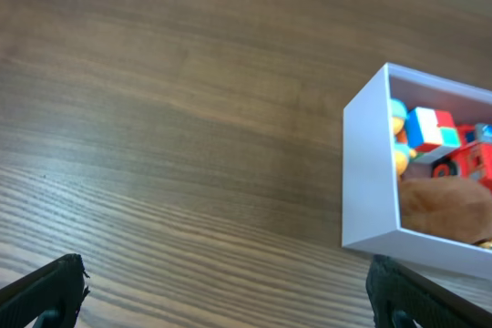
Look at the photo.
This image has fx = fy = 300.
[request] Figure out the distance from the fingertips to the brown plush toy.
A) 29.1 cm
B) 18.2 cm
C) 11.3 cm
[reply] A) 29.1 cm
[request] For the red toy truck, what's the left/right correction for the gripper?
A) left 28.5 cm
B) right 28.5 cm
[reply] B) right 28.5 cm
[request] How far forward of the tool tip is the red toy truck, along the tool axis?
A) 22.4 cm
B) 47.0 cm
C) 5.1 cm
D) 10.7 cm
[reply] A) 22.4 cm
